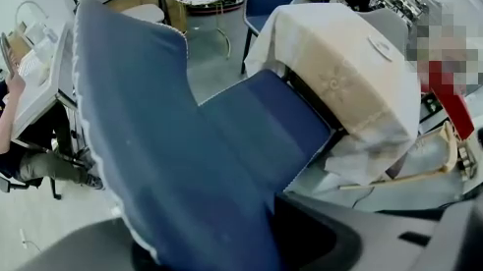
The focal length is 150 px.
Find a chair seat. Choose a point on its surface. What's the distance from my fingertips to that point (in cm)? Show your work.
Where the fingertips would meet: at (256, 190), depth ≈ 11.0 cm
Chair seat: at (266, 123), depth ≈ 47.7 cm
Ahead = object depth - fingertip depth = 47.7 - 11.0 = 36.7 cm
Right of the fingertips ≈ 5.5 cm
Down from the fingertips ≈ -5.1 cm
Straight-line distance = √(ahead² + right² + down²) = √(36.7² + 5.5² + (-5.1)²) = 37.5 cm
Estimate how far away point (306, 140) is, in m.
0.481
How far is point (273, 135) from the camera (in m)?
0.460
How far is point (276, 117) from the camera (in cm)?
50.3
